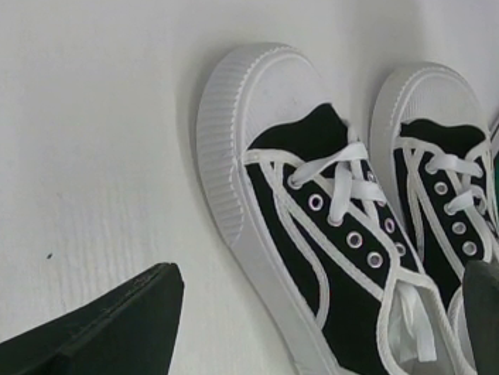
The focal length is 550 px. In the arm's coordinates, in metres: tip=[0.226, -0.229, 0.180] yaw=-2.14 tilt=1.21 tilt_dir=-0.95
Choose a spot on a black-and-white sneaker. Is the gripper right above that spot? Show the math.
Black-and-white sneaker: at (304, 218)
Spot straight below the gripper: (90, 291)
Gap right in the picture ≈ 0.092 m
Gap up in the picture ≈ 0.040 m
Picture right, in the arm's axes = (cos(yaw), sin(yaw)) = (cos(-2.14), sin(-2.14)) = (-0.539, -0.842)
Picture up, in the arm's axes = (-sin(yaw), cos(yaw)) = (0.842, -0.539)
Move = gap right × picture right + gap up × picture up = 0.092 × (-0.539, -0.842) + 0.040 × (0.842, -0.539) = (-0.016, -0.099) m
New position = tip + move = (0.226, -0.229) + (-0.016, -0.099) = (0.210, -0.328) m
Length of the move = √((-0.016)² + (-0.099)²) = 0.100 m
Lined up (within 0.02 m)? 0.100 ≥ 0.02, so no
